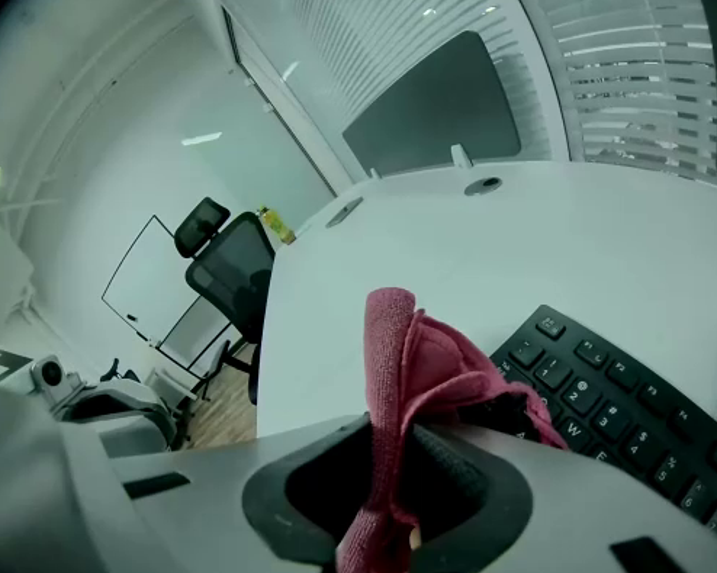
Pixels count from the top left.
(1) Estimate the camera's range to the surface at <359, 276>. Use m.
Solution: 0.344 m.
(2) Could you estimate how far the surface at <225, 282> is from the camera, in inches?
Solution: The camera is 44.8 in from the surface at <225, 282>.
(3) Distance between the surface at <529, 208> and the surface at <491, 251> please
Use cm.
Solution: Around 9.4 cm.
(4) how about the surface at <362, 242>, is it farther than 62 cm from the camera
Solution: Nope
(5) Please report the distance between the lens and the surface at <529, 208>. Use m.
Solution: The depth is 0.218 m.
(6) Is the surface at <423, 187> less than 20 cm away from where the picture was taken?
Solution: Nope
